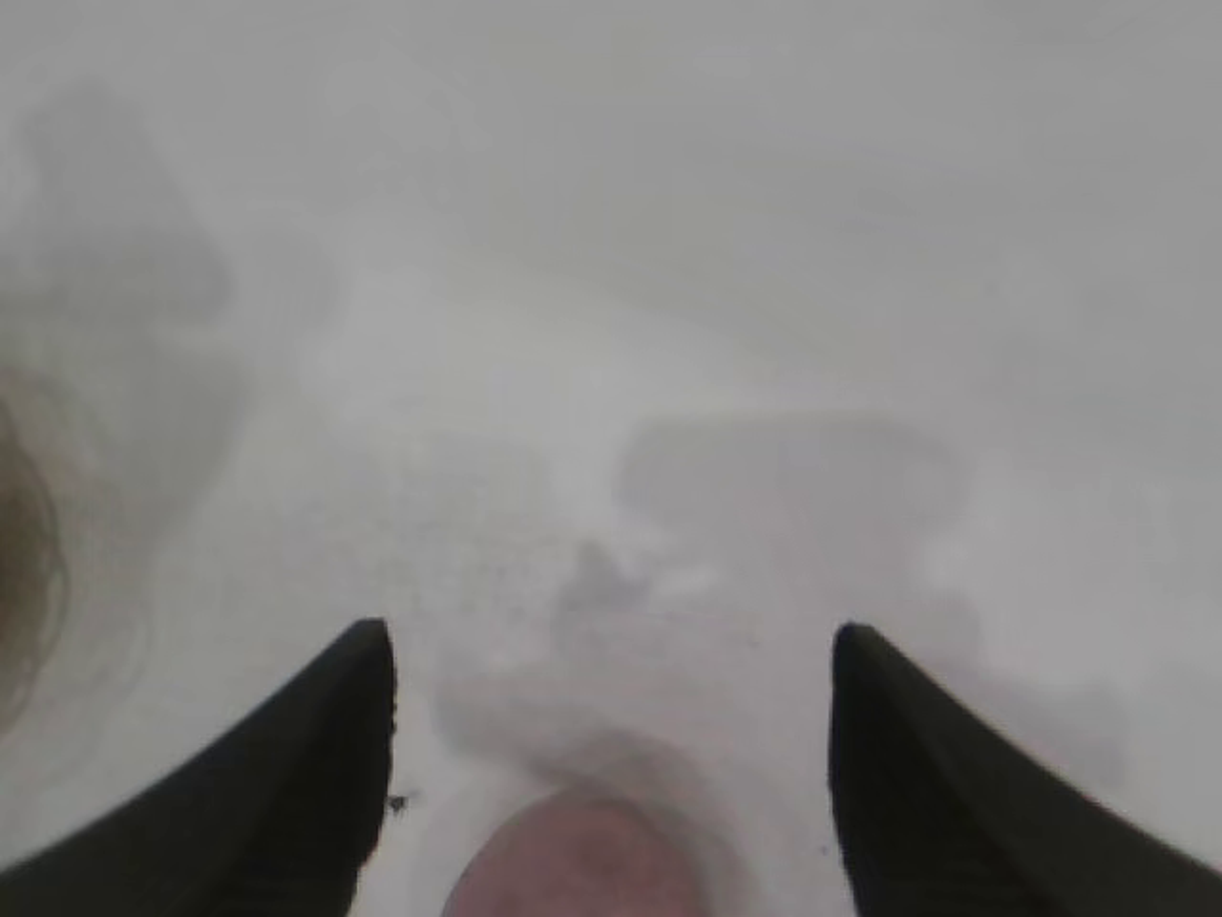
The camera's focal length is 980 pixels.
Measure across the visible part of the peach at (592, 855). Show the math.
Physical size ≈ 5.1 cm
Edge pixels: (476, 855), (692, 855)
Size in pixels = 692 - 476 = 216 px
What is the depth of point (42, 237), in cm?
28.5
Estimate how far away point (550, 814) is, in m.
0.225
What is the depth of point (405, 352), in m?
0.262
